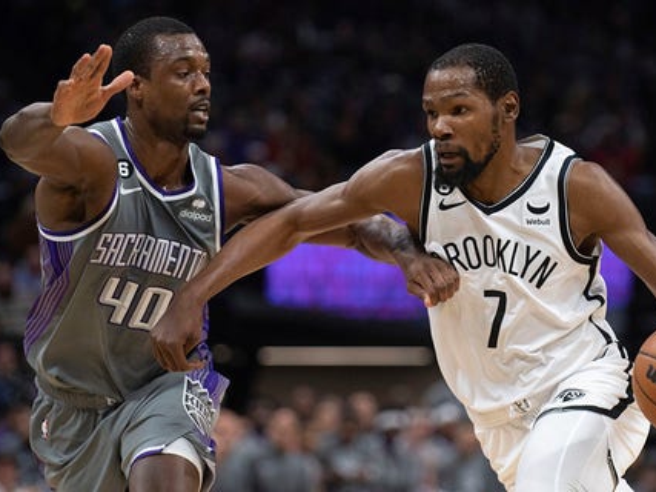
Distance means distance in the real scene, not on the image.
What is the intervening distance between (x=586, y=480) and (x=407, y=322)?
24048 millimetres

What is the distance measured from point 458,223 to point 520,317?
1.46ft

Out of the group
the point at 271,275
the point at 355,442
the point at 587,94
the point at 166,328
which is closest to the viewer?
the point at 166,328

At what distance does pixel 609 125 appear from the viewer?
121 ft

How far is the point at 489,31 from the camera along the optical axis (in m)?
42.0

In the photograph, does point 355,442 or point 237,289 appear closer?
point 355,442

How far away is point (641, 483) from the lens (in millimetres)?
24645

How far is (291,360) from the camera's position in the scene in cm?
3623

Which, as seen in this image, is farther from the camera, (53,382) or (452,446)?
(452,446)

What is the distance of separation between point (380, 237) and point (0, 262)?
15745 mm

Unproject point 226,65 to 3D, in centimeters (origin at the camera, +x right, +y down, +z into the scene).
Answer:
(-135, -240, 3811)

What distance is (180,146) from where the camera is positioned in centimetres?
1077

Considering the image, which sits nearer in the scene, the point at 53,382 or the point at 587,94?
the point at 53,382

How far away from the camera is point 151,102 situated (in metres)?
10.6

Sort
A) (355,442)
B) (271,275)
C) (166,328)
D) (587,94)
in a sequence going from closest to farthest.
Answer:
(166,328), (355,442), (271,275), (587,94)

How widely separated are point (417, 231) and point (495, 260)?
64 cm

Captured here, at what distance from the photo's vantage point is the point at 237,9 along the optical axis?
4080 cm

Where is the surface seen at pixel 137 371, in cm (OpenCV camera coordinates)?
(-70, 46, 1054)

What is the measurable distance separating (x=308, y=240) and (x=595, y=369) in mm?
1502

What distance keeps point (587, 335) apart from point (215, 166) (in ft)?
5.23

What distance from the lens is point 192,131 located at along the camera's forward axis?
10.6 metres

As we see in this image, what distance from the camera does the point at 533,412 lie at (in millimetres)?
10547

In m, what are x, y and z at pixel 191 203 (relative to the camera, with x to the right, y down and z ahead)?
(-0.51, -0.16, 10.76)
